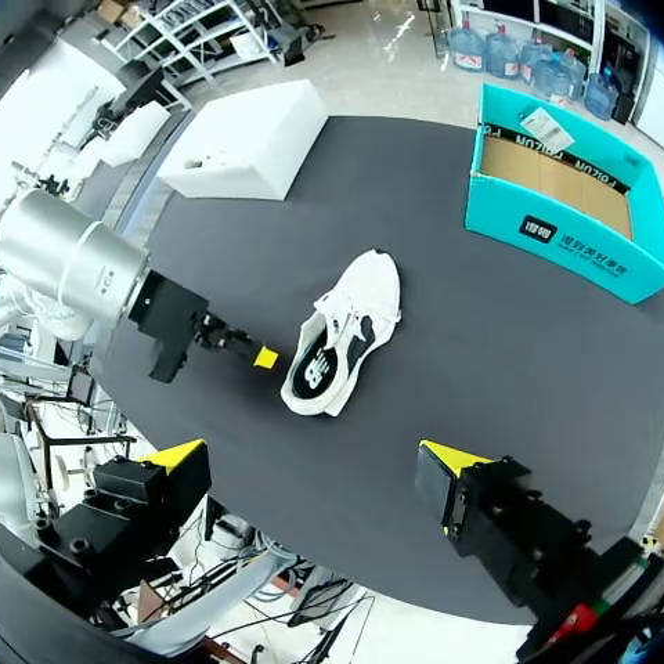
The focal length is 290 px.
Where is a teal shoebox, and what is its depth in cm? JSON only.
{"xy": [534, 180], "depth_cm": 39.3}
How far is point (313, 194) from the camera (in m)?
0.580
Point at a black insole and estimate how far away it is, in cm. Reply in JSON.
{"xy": [316, 370], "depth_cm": 44.3}
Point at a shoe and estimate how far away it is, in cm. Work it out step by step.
Location: (356, 317)
Opposite edges: (291, 410), (393, 262)
Size in the image = sqrt((393 - 291)^2 + (410 - 262)^2) = 180 px
True size ≈ 28.2 cm
Depth = focal length * true size / size in the image = 290 * 28.2 / 180 = 45.4 cm
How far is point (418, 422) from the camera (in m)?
0.430
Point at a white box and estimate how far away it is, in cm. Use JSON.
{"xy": [245, 159], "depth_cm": 48.4}
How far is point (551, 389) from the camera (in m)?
0.353
